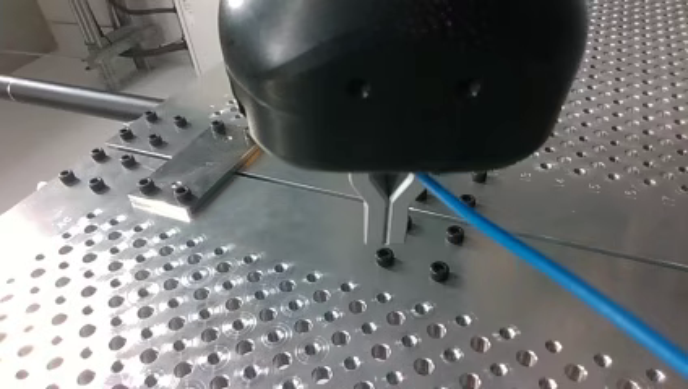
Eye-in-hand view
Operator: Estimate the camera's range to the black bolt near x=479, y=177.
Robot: 31.1 cm.
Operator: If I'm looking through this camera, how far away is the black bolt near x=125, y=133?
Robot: 38.7 cm.
